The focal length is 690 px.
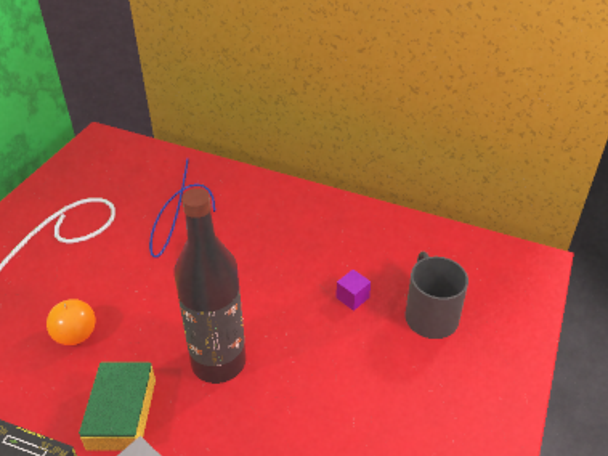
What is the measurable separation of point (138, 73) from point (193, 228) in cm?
207.9

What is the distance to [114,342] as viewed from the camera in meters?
0.995

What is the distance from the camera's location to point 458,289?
1000 millimetres

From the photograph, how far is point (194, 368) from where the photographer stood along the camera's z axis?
94.1cm

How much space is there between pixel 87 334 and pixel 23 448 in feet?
1.002

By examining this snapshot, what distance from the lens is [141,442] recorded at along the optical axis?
68.6 centimetres

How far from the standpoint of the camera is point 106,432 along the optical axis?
851 mm

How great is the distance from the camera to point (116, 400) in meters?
0.882

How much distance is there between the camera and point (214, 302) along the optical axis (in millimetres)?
831

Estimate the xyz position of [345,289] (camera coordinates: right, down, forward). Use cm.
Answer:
(6.2, 9.1, 101.7)

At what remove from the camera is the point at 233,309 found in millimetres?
862

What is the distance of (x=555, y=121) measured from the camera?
1.185m

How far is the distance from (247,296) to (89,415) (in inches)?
11.24

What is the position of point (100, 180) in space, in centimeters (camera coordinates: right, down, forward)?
(-36.5, -8.6, 125.1)

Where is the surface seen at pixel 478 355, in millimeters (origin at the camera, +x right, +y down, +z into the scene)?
(248, 181, 971)

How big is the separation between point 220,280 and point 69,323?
267 millimetres
